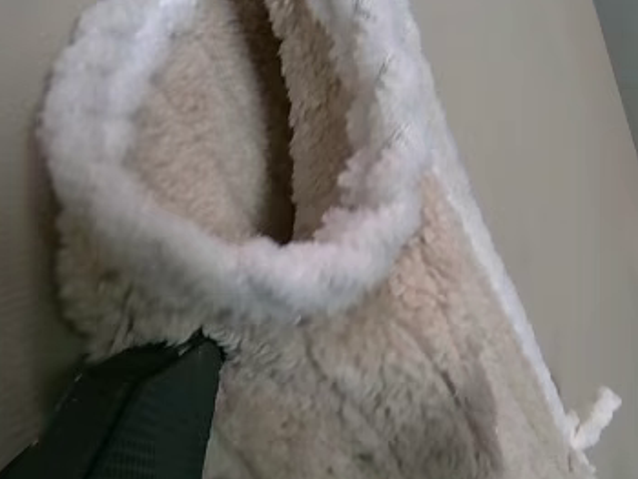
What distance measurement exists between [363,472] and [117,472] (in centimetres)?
5.4

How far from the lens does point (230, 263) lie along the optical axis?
80mm

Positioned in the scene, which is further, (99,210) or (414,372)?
(414,372)

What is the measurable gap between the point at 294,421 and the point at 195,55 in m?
0.052

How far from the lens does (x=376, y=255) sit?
0.289ft

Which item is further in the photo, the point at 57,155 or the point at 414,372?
the point at 414,372

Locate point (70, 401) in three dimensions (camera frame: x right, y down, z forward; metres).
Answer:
(-0.025, 0.017, 0.075)

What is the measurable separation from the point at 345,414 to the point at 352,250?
34 millimetres

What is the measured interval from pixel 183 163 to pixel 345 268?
0.081ft

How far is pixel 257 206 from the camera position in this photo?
0.337ft

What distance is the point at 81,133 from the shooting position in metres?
0.084

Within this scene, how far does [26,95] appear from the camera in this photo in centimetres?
8.6

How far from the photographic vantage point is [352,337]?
0.362 ft

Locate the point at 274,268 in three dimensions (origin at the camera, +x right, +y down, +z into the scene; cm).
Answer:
(-0.5, 0.3, 8.2)

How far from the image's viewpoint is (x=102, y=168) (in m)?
0.082

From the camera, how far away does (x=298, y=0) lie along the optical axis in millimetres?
100

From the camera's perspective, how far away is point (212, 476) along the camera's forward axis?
97 mm

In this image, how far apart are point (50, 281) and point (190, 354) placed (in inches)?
0.70

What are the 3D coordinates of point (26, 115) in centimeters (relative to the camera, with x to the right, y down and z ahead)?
(-3.3, -1.4, 8.5)

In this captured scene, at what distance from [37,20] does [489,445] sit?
0.104 meters
